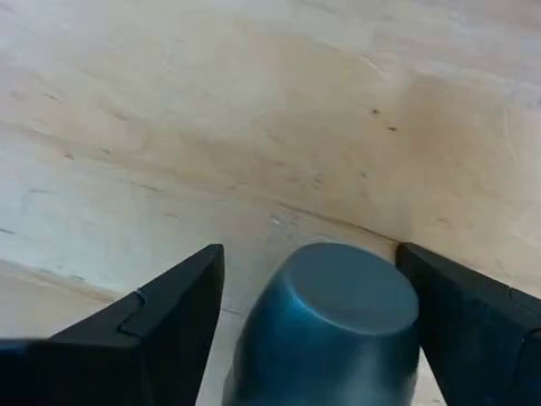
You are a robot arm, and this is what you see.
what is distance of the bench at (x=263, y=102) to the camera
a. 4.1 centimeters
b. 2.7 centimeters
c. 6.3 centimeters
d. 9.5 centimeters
d

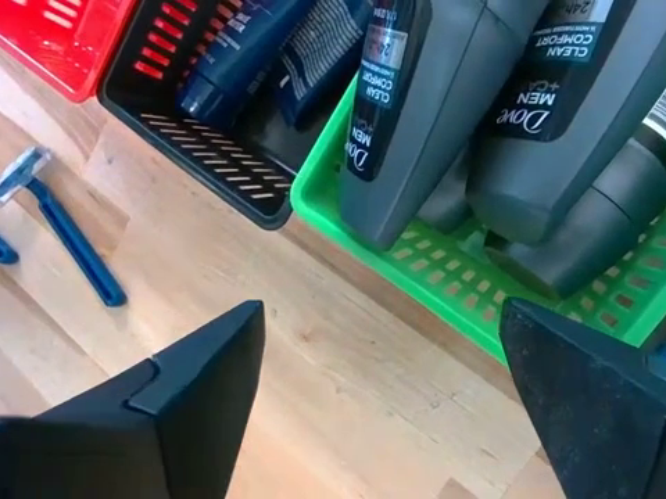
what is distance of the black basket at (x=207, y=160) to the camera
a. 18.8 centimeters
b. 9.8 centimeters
a

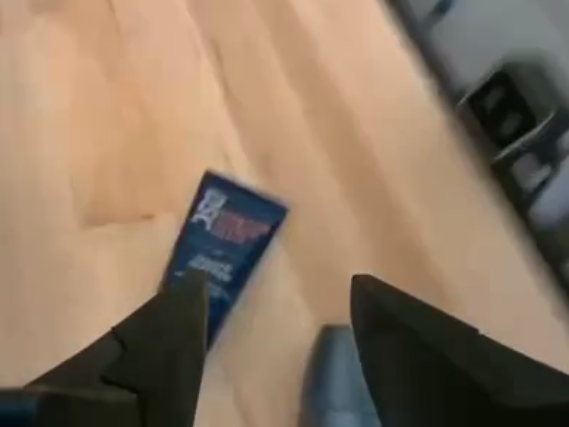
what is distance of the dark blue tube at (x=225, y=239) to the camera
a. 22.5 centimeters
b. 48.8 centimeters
a

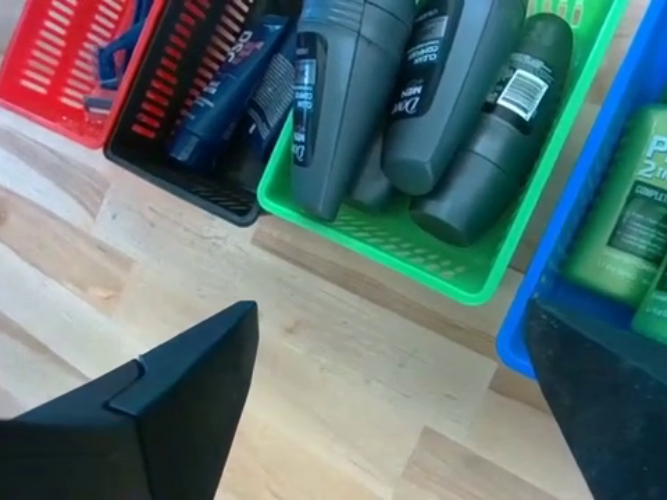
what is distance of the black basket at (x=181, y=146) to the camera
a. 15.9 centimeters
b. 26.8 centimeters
b

